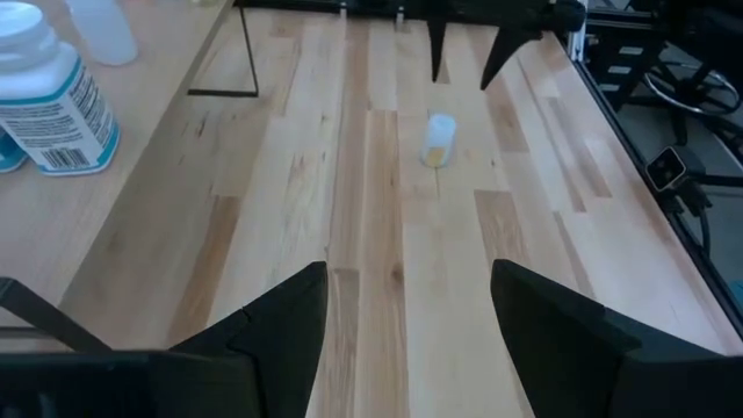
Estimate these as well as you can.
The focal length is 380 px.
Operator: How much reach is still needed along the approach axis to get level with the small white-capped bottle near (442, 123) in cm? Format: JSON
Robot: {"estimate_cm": 34.0}
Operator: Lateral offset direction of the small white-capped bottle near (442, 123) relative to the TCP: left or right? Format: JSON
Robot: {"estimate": "right"}
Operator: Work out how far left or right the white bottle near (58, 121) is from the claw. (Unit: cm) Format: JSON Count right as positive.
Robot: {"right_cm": -17.9}
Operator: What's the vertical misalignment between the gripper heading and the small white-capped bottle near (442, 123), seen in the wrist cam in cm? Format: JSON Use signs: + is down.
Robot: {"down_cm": -0.5}
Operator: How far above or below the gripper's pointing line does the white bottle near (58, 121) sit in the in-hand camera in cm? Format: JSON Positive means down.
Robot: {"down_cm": -3.4}
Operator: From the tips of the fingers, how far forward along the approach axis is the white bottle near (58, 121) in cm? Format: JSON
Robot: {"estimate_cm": 10.6}
